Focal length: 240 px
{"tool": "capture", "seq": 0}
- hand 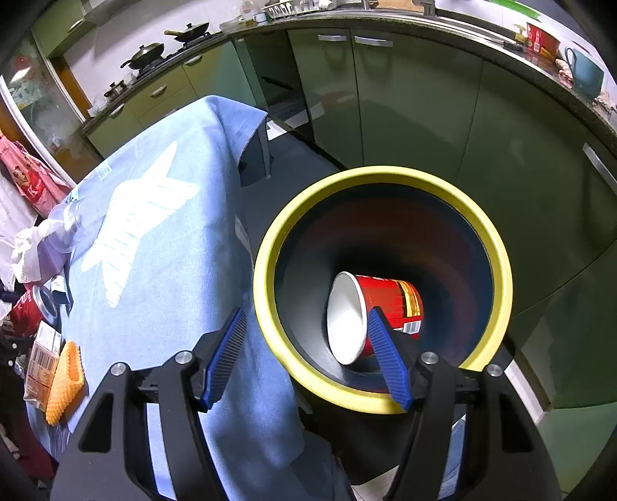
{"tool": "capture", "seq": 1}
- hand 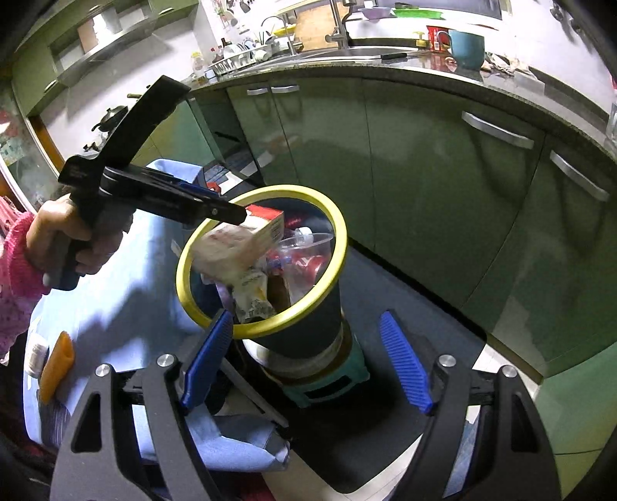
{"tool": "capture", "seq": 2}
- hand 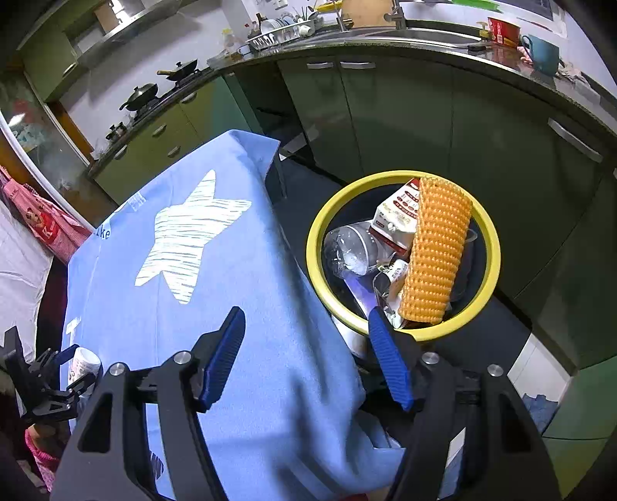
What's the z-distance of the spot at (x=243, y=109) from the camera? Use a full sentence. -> The estimated depth of the spot at (x=243, y=109) from the camera is 156.1 cm.
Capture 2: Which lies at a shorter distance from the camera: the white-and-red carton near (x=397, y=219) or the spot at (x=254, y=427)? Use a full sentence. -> Between the white-and-red carton near (x=397, y=219) and the spot at (x=254, y=427), the one closer to the camera is the spot at (x=254, y=427).
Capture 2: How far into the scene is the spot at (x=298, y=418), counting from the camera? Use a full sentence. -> Looking through the camera, the spot at (x=298, y=418) is about 14.6 cm away.
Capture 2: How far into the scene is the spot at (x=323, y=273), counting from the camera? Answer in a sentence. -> The distance from the camera to the spot at (x=323, y=273) comes out to 26.8 cm.
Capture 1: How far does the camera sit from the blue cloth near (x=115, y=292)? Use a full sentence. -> The z-distance from the camera to the blue cloth near (x=115, y=292) is 24.3 cm.
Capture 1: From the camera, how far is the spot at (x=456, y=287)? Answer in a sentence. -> The distance from the camera to the spot at (x=456, y=287) comes out to 65.7 cm.
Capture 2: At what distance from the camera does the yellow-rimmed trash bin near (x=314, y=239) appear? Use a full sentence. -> The yellow-rimmed trash bin near (x=314, y=239) lies at roughly 28.9 cm from the camera.
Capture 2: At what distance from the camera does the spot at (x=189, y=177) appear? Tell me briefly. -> The spot at (x=189, y=177) sits 39.1 cm from the camera.
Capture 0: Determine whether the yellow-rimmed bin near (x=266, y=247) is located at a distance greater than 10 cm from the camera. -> yes
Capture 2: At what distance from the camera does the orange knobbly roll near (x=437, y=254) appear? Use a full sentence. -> The orange knobbly roll near (x=437, y=254) sits 20.2 cm from the camera.
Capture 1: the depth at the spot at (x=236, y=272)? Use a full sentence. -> The camera sees the spot at (x=236, y=272) at a depth of 23.6 cm.
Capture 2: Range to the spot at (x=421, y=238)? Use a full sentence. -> The distance between the lens and the spot at (x=421, y=238) is 20.8 cm.
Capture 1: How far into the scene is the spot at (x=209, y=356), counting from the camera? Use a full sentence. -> The spot at (x=209, y=356) has a depth from the camera of 8.0 cm.
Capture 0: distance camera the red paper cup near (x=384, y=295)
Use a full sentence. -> The camera sees the red paper cup near (x=384, y=295) at a depth of 24.3 cm.
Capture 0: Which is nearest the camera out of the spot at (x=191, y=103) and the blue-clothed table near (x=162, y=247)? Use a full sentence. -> Of the two, the spot at (x=191, y=103) and the blue-clothed table near (x=162, y=247), the one nearest the camera is the blue-clothed table near (x=162, y=247).
